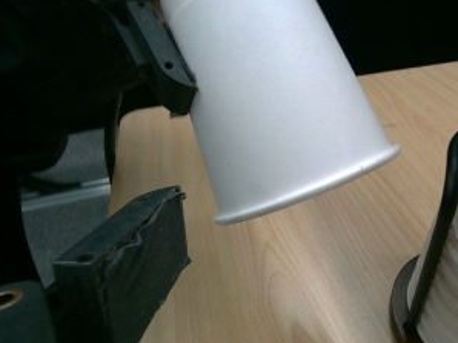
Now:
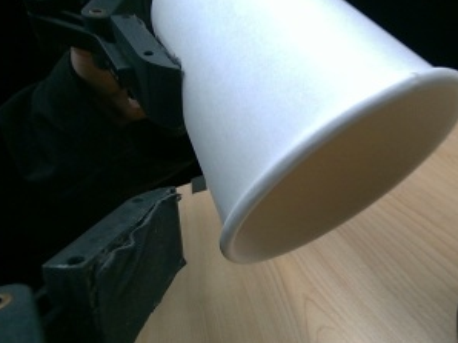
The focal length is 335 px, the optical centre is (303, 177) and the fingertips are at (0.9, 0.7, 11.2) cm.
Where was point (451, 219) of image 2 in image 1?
[413, 193]
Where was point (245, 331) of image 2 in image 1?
[206, 265]
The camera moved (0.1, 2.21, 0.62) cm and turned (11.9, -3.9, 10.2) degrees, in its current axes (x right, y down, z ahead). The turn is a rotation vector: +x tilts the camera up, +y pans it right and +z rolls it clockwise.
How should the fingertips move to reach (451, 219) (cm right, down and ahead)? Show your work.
Same point in image 1: (413, 193)
Lens distortion: small
Without the rotation = (413, 193) rotated by (-11.9, 3.9, -10.2) degrees = (450, 242)
Parallax in y = 242 - 219 = 23 px
Pixels from centre = 242 - 177 = 65 px
Depth = (focal length * move down - pixels from centre * move ahead) / parallax = (335 * 2.21 - 65 * 0.62) / 23 = (740.35 - 40.3) / 23 = 700.05 / 23 = 30.4 cm
Right of the camera = (x - centre x) * depth / focal length = (451 - 303) * 30.4 / 335 = 13.4 cm
Down from the camera = (y - centre y) * depth / focal length = (219 - 177) * 30.4 / 335 = 3.8 cm
From the fingertips = (right, down, depth) - fingertips = (13.4, 3.8, 30.4) - (0.9, 0.7, 11.2) = (12.5, 3.1, 19.2) cm
Is that point where the fingertips would close? no
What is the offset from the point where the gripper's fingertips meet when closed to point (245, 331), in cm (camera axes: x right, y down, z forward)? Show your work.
Same point in image 1: (206, 265)
Lens distortion: small
Without the rotation = (206, 265) rotated by (-11.9, 3.9, -10.2) degrees = (248, 358)
Parallax in y = 358 - 331 = 27 px
Pixels from centre = 358 - 177 = 181 px
Depth = (focal length * move down - pixels from centre * move ahead) / parallax = (335 * 2.21 - 181 * 0.62) / 27 = (740.35 - 112.22) / 27 = 628.13 / 27 = 23.3 cm
Right of the camera = (x - centre x) * depth / focal length = (245 - 303) * 23.3 / 335 = -4.0 cm
Down from the camera = (y - centre y) * depth / focal length = (331 - 177) * 23.3 / 335 = 10.7 cm
From the fingertips = (right, down, depth) - fingertips = (-4.0, 10.7, 23.3) - (0.9, 0.7, 11.2) = (-4.9, 10.0, 12.1) cm
Is that point where the fingertips would close? no
